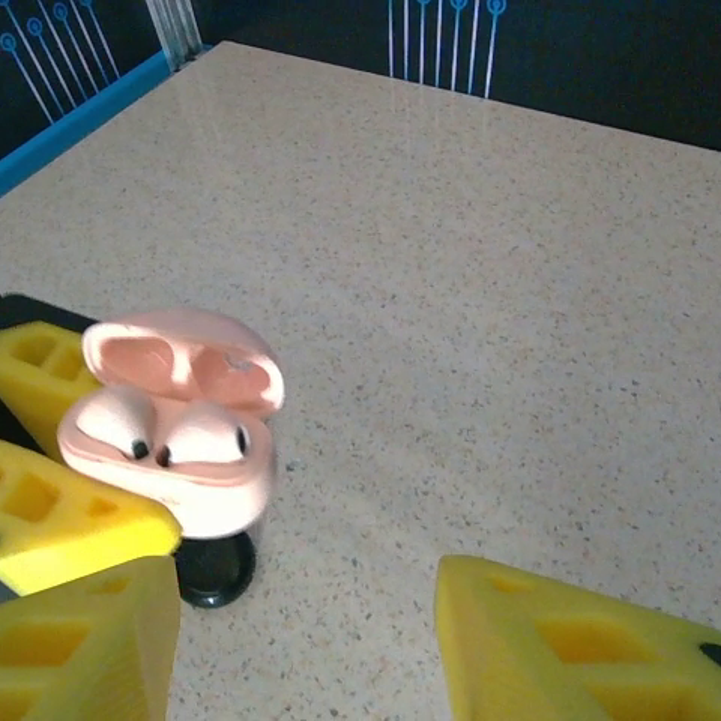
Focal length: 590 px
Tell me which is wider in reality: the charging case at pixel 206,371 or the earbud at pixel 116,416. The charging case.
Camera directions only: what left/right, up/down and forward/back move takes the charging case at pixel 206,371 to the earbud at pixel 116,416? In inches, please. Left by 0.7 inches, then down by 0.4 inches, then back by 0.4 inches.
